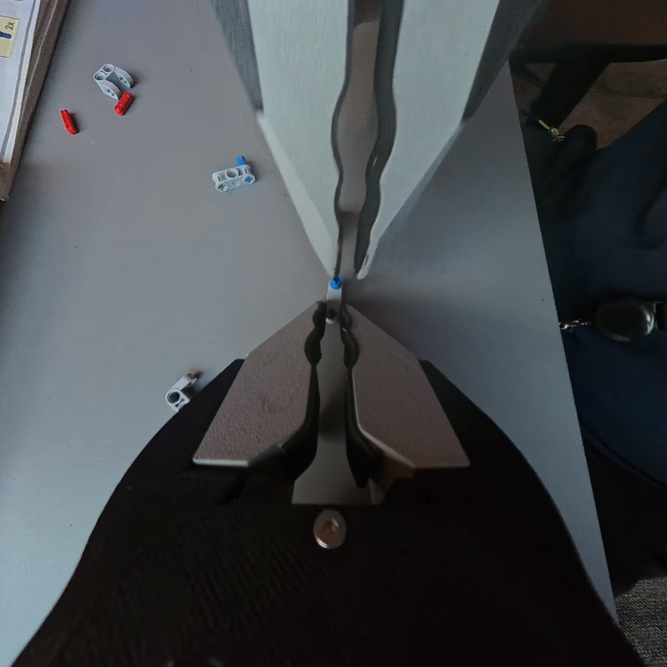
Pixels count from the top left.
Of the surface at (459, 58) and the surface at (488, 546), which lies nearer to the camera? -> the surface at (488, 546)
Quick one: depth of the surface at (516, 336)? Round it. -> ~16 cm
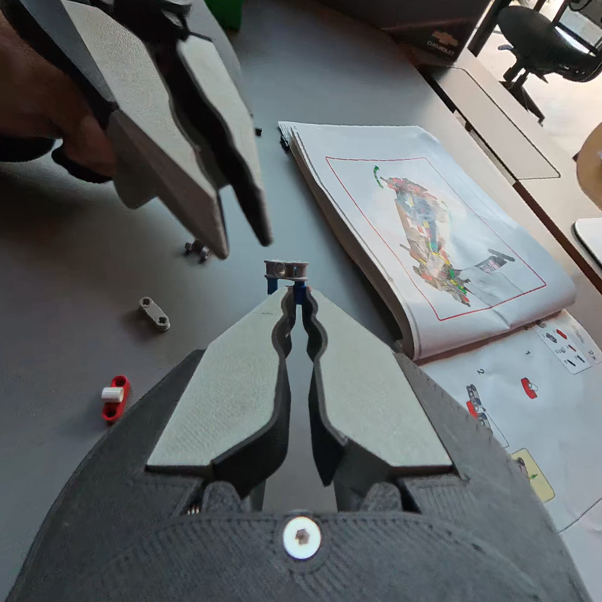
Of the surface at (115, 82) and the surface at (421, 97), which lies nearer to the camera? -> the surface at (115, 82)
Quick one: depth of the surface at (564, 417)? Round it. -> ~22 cm
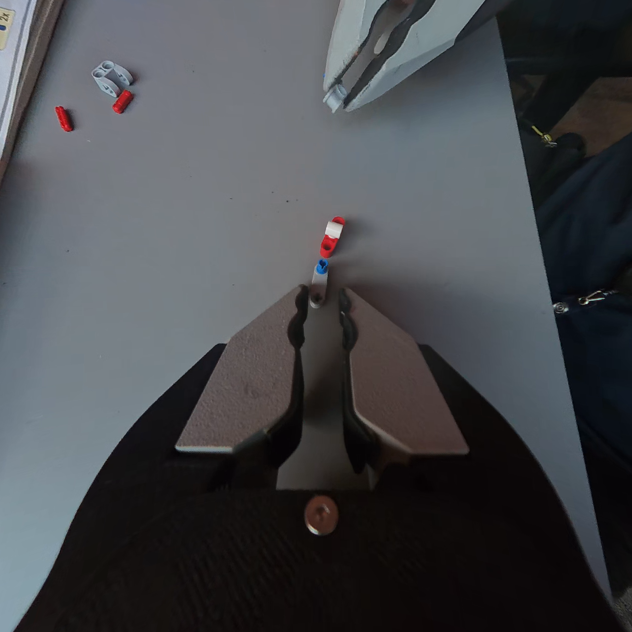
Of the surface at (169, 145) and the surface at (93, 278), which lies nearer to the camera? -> the surface at (93, 278)
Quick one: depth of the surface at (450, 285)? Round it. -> ~16 cm
